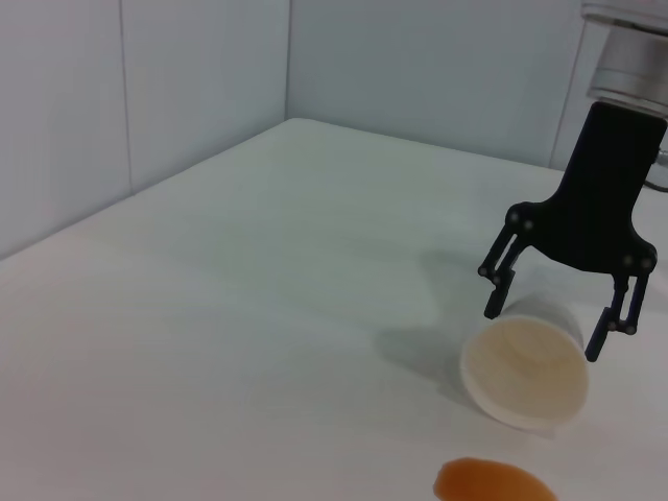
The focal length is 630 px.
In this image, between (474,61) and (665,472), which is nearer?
(665,472)

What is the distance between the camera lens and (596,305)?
1.742 ft

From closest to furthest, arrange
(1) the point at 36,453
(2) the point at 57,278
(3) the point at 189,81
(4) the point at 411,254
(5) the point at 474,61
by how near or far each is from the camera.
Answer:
(1) the point at 36,453, (2) the point at 57,278, (4) the point at 411,254, (3) the point at 189,81, (5) the point at 474,61

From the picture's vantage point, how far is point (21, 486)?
0.306 meters

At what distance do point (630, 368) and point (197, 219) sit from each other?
1.244ft

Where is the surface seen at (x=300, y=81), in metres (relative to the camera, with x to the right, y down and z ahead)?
(-0.039, -0.249, 0.923)

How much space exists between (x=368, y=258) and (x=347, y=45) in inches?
17.02

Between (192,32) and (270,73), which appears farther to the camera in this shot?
(270,73)

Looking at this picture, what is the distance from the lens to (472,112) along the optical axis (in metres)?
0.853

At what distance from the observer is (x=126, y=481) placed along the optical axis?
315mm

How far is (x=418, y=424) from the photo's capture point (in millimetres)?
375

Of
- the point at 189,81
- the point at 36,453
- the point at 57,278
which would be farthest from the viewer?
the point at 189,81

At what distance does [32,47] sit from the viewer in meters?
0.492

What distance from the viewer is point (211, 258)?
1.725ft

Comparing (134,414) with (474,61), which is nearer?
(134,414)

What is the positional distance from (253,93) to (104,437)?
584 millimetres

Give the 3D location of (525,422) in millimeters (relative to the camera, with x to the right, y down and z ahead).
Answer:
(119, 101, 384)

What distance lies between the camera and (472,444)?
36.6cm

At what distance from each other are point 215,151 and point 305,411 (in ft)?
1.547

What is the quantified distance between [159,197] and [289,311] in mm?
231

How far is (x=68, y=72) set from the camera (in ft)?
1.736

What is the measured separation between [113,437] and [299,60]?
68.7 centimetres

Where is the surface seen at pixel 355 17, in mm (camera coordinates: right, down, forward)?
(38, -318, 861)
